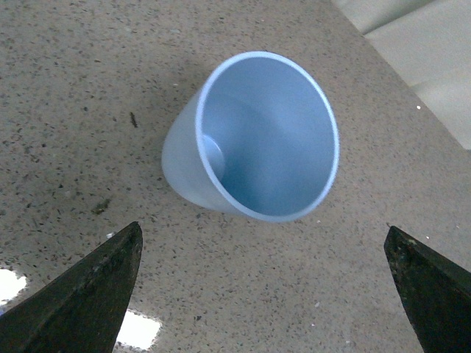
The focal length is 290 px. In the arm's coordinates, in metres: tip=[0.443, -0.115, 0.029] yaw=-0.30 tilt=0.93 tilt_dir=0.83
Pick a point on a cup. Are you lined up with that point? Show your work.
Cup: pixel (251, 150)
Where the gripper would land, going straight down: (157, 248)
Offset right in the image ≈ 0.047 m
Offset up in the image ≈ 0.068 m
Image right, in the arm's axes = (cos(yaw), sin(yaw)) = (cos(-0.30), sin(-0.30)) = (0.955, -0.296)
Image up, in the arm's axes = (-sin(yaw), cos(yaw)) = (0.296, 0.955)
Move = offset right × image right + offset up × image up = 0.047 × (0.955, -0.296) + 0.068 × (0.296, 0.955) = (0.065, 0.051) m
Goal = tip + move = (0.443, -0.115) + (0.065, 0.051) = (0.508, -0.064) m
Distance to move = √(0.065² + 0.051²) = 0.083 m
Lined up (within 0.02 m)? 0.083 ≥ 0.02, so no
